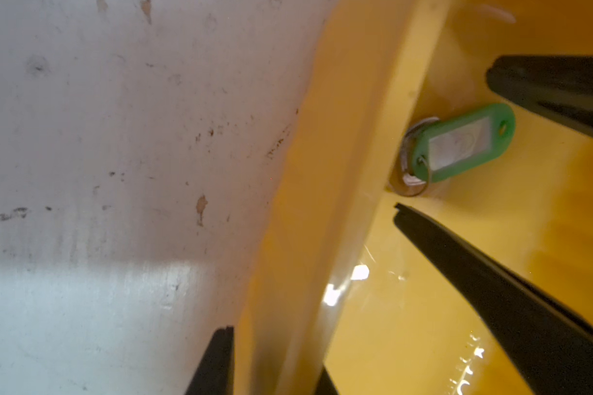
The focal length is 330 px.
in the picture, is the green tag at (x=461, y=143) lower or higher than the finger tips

Higher.

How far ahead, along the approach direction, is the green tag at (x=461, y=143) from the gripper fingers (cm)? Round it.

5 centimeters.

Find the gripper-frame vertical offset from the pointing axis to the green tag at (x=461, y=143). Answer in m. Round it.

0.04 meters up.

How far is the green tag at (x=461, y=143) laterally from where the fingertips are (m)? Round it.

0.08 meters to the right.

